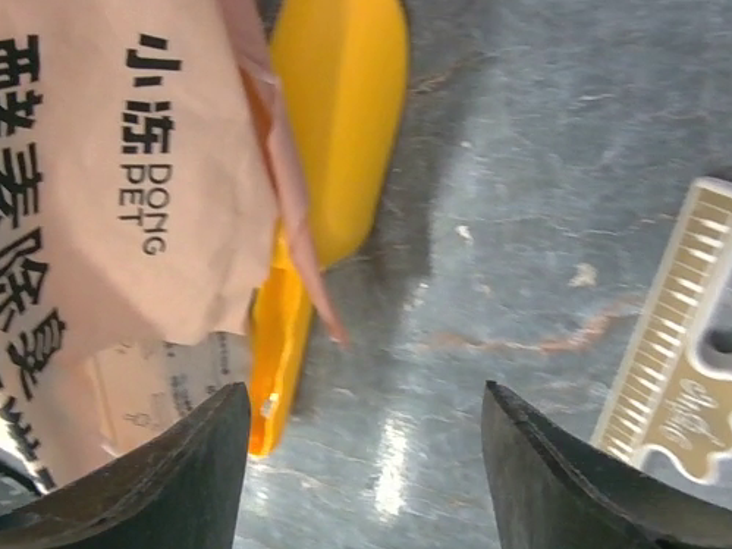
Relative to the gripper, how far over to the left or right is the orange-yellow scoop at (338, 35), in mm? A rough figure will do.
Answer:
9mm to the left.
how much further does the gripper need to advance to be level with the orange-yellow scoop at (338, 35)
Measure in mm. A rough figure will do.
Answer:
131mm.
